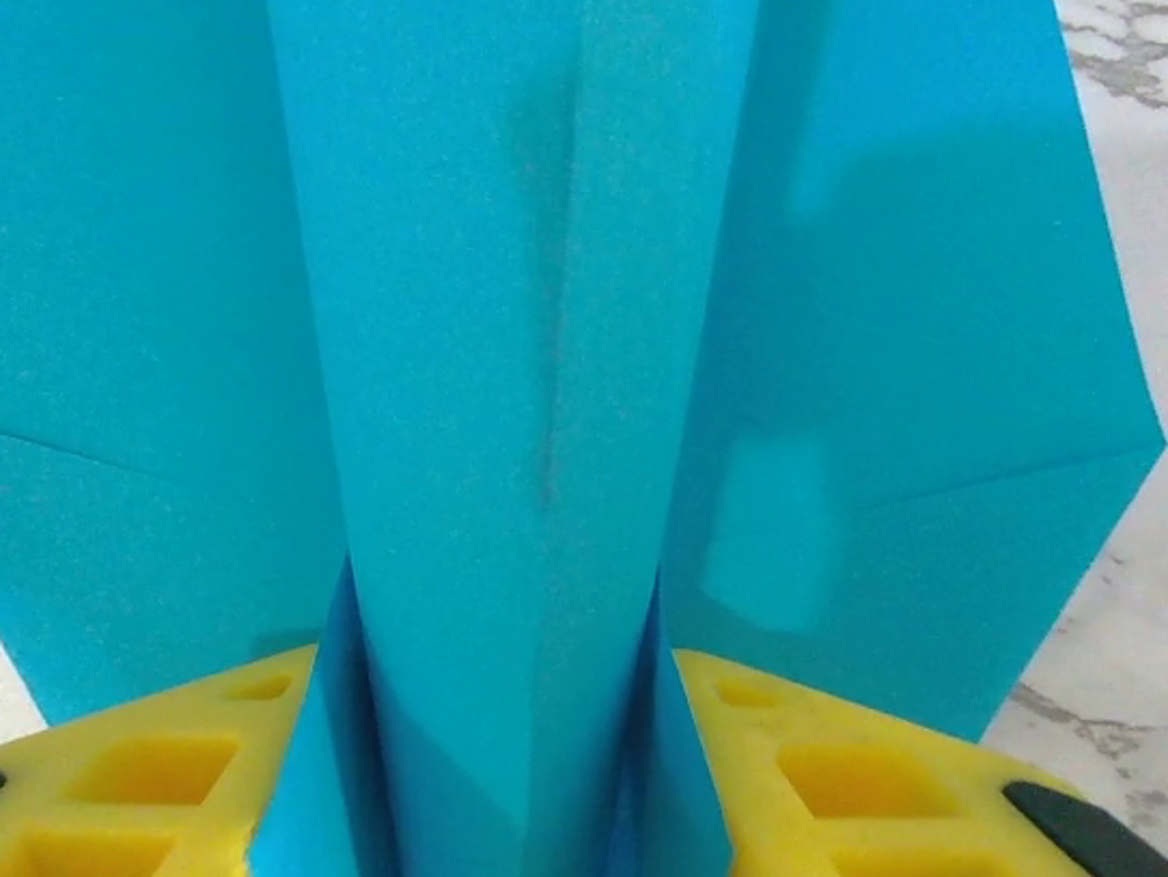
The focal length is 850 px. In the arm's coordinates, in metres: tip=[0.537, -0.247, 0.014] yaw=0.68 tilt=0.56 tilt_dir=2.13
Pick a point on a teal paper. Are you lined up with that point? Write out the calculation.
Teal paper: pixel (95, 388)
Spot straight below the gripper: (505, 692)
Error right in the image ≈ -0.045 m
Error up in the image ≈ 0.034 m
Image right, in the arm's axes = (cos(yaw), sin(yaw)) = (cos(0.68), sin(0.68)) = (0.778, 0.629)
Image up, in the arm's axes = (-sin(yaw), cos(yaw)) = (-0.629, 0.778)
Move = error right * image right + error up * image up = -0.045 * (0.778, 0.629) + 0.034 * (-0.629, 0.778) = (-0.056, -0.002) m
Goal = tip + move = (0.537, -0.247) + (-0.056, -0.002) = (0.481, -0.249) m
Distance to move = sqrt((-0.056)^2 + (-0.002)^2) = 0.056 m
Lined up (within 0.02 m)? 0.056 >= 0.02, so no
